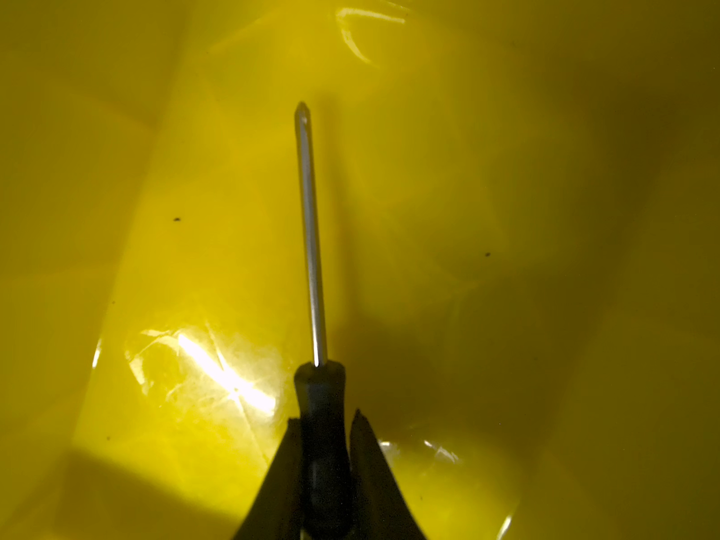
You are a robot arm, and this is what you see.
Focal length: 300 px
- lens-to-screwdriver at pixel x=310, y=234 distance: 9.1cm
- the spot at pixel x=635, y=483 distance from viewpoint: 8.2cm
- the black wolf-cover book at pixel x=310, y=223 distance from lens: not in frame
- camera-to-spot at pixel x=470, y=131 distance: 10.0cm
